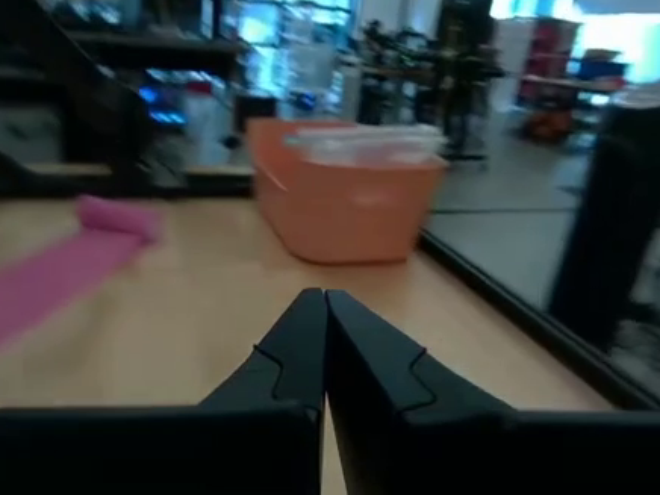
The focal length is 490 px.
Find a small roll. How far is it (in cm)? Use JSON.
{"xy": [109, 215], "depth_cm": 57.9}
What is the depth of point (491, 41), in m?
4.162
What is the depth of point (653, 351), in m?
1.850
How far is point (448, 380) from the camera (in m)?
0.065
